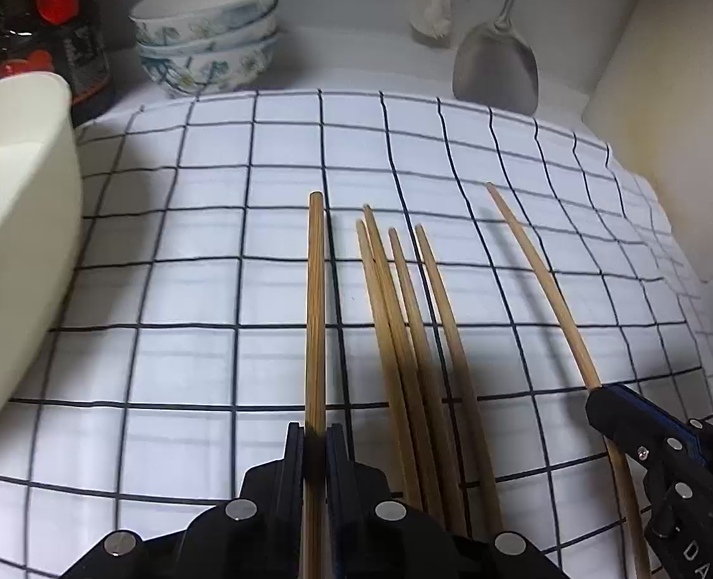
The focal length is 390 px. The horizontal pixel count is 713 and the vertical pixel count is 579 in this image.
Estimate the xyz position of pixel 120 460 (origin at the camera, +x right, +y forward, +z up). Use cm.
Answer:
(-9.5, 12.5, -6.7)

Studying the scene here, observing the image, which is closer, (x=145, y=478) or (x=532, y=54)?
(x=145, y=478)

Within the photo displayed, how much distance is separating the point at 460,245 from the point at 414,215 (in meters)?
0.033

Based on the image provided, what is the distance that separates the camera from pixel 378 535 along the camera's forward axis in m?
0.071

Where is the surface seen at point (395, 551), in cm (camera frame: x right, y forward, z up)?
(1.0, 6.7, -5.4)

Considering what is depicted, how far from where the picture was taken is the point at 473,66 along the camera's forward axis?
295 millimetres

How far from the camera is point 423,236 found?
224 millimetres

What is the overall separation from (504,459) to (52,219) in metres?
0.228

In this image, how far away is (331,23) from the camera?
33.2 centimetres

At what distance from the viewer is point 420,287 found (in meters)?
0.204

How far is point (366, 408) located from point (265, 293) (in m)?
0.073

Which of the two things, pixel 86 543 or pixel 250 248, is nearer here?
pixel 86 543

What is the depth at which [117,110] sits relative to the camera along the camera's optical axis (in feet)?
0.905

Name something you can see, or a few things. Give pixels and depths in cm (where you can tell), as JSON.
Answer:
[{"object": "pale cutting board", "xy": [706, 124]}, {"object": "white brush", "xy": [432, 10]}, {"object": "bamboo chopstick", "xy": [316, 307], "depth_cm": 17.3}, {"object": "dark sauce bottle", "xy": [43, 16]}, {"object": "checked cloth", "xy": [188, 219], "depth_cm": 20.5}, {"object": "metal spatula", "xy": [498, 67], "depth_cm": 29.5}]

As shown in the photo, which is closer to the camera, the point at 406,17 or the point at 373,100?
the point at 373,100

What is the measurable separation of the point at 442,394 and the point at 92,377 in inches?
6.32

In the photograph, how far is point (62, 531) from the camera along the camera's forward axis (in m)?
0.099

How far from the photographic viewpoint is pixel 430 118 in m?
0.285
